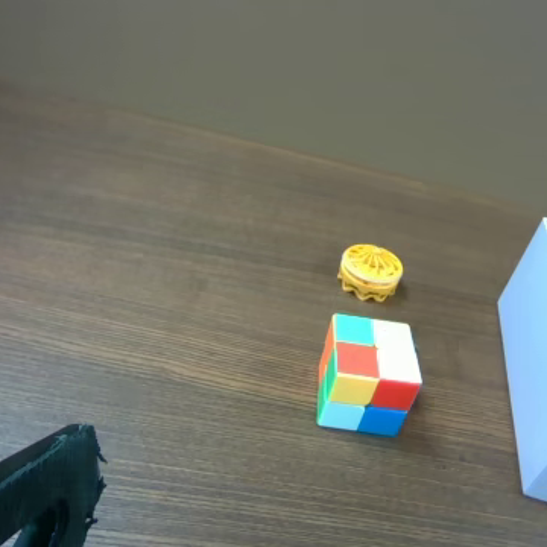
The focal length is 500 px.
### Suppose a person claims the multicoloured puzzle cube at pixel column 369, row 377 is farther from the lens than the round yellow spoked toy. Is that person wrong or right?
wrong

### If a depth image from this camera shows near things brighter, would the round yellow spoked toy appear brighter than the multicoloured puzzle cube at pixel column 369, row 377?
no

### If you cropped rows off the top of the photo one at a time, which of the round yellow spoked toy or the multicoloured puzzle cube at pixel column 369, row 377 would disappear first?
the round yellow spoked toy

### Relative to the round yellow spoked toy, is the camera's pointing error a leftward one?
yes

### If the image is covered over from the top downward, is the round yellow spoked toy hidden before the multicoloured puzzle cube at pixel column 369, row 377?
yes

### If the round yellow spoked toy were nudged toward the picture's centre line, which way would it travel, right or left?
left

